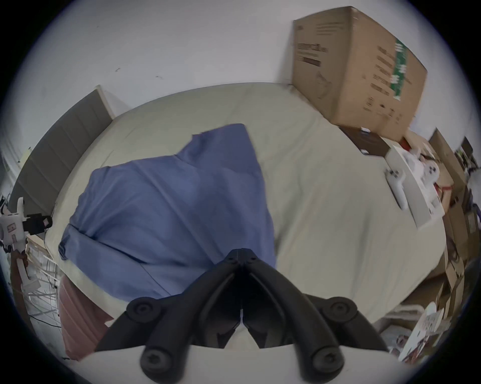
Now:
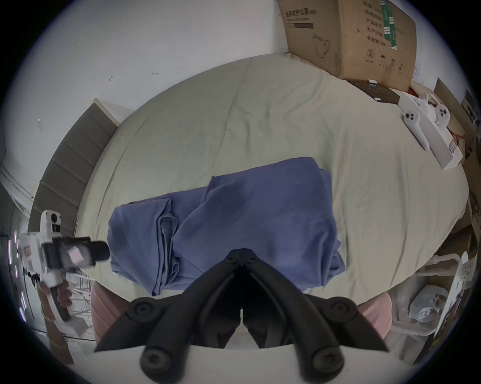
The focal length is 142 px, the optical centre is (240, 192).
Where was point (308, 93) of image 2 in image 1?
[294, 138]
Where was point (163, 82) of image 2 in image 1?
[165, 86]
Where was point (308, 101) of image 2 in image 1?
[290, 148]
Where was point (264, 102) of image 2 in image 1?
[248, 140]
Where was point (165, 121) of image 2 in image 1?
[153, 134]
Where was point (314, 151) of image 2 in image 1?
[278, 208]
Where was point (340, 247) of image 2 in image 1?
hidden
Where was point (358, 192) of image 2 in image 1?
[309, 256]
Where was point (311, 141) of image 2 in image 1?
[278, 196]
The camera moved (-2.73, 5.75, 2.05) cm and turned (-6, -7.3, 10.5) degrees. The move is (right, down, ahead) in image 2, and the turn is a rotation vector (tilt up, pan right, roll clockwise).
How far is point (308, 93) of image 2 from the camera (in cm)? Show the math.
In image 1: (294, 138)
Lens distortion: too large to triangulate
Depth ~ 30.0 cm
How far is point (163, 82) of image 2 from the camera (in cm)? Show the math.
In image 1: (165, 86)
Lens distortion: too large to triangulate
Depth ~ 71.7 cm
